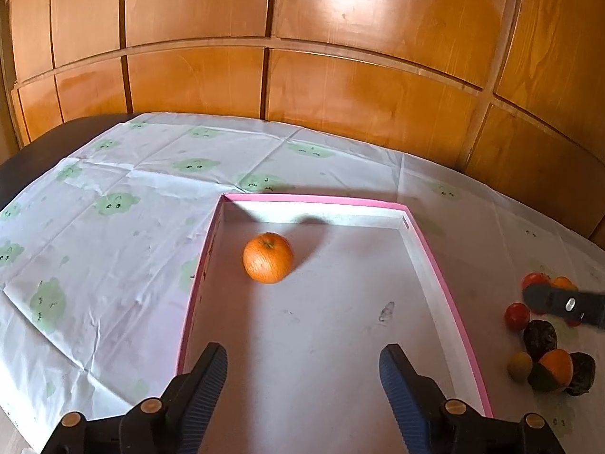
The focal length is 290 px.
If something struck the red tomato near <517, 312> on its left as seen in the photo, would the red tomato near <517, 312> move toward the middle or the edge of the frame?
the edge

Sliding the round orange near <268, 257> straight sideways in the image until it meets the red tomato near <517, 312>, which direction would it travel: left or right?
right

